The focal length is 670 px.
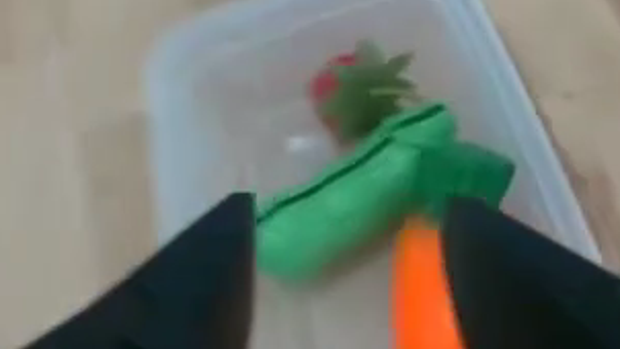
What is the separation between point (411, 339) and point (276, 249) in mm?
53

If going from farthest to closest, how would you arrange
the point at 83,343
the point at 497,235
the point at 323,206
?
1. the point at 323,206
2. the point at 497,235
3. the point at 83,343

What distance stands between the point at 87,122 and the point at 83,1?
72 millimetres

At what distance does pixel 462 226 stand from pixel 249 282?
3.2 centimetres

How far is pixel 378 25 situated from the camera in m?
0.26

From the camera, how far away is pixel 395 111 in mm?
239

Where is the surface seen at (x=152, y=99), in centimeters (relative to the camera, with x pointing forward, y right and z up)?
(23.8, -5.7, 2.7)

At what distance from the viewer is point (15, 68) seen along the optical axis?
32.6 centimetres

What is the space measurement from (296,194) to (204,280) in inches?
6.23

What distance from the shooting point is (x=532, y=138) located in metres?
0.21

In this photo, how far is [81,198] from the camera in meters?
0.29

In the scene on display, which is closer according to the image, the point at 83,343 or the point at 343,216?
the point at 83,343

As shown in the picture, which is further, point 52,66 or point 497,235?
point 52,66

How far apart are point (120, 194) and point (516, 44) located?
0.18 metres

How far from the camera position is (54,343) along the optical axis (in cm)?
6.2

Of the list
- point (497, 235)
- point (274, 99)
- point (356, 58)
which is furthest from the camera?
point (274, 99)

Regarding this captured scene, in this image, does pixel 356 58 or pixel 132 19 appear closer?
pixel 356 58

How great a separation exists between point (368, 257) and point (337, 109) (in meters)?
0.06

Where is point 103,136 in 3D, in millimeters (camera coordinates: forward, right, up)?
(300, -94, 18)

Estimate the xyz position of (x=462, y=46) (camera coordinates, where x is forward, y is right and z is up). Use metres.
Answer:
(0.237, 0.055, 0.046)

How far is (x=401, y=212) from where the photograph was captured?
0.24 m

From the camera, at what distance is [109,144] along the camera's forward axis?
0.30m

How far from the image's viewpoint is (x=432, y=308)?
0.692ft
